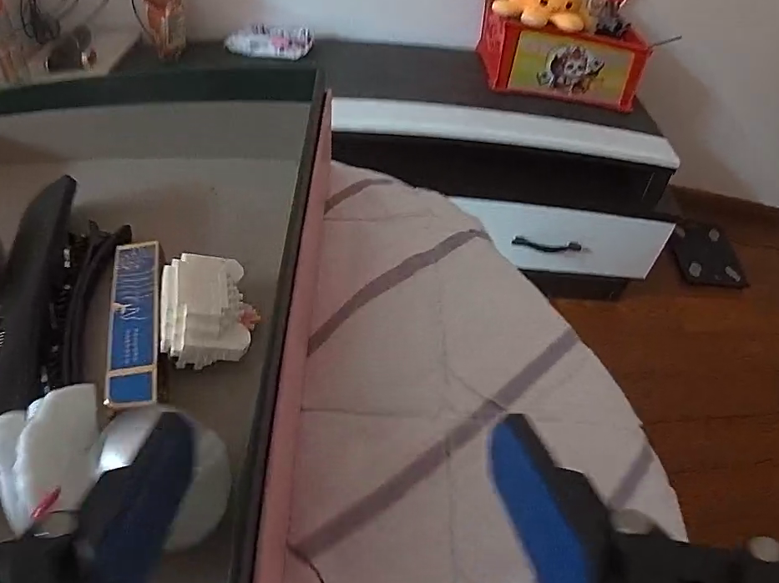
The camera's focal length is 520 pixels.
<question>Camera stays still; the white brick model moves. Right or left to be horizontally centred?</question>
<answer>right</answer>
<question>The white brick model wider than 2in?</question>
<answer>nope</answer>
<question>Depth from the camera, the low cabinet near (517, 138) as reference: is the white brick model farther or closer?</question>
<answer>closer</answer>
<question>For the white brick model to reach the low cabinet near (517, 138), which vertical direction in the image does it need to move?</question>
<answer>up</answer>
